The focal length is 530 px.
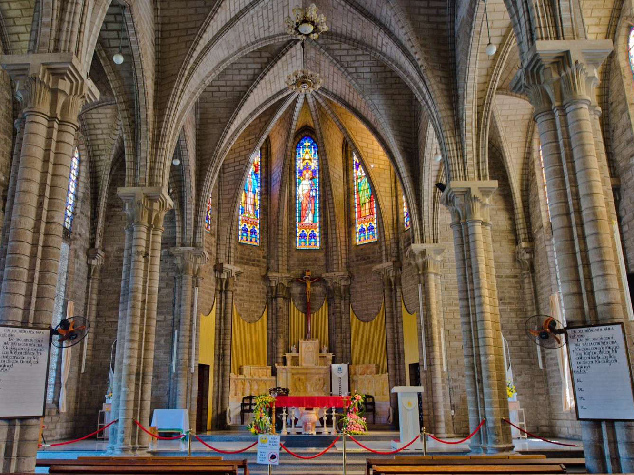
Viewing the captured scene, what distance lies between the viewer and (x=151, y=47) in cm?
1435

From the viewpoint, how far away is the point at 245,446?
14.3 m

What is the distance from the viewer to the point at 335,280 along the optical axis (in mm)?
23952

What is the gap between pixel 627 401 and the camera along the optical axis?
6.63m

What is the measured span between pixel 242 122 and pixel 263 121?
3.11 m

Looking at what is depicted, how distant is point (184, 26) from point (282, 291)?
494 inches

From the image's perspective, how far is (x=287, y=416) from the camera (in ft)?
60.4

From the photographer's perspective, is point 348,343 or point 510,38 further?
point 348,343

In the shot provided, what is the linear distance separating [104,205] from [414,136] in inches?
460

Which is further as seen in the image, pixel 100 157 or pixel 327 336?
pixel 327 336

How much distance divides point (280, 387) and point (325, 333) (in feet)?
12.1

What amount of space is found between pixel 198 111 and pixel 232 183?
4.19 m

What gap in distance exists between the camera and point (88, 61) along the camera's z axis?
9.01m

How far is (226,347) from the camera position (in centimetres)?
2164

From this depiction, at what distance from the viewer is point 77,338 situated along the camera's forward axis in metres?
7.82

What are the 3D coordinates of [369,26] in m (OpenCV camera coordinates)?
(1.52, -6.20, 15.90)

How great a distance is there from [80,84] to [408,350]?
1629cm

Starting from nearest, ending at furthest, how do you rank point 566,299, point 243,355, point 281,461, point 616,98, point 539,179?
point 566,299 → point 281,461 → point 616,98 → point 539,179 → point 243,355

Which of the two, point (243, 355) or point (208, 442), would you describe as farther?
point (243, 355)

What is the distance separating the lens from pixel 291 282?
2426 cm

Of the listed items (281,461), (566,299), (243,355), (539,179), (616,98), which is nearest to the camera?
(566,299)

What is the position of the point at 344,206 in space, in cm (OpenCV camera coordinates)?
(127, -146, 2511)

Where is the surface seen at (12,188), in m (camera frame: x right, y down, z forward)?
(-4.53, -0.73, 7.75)
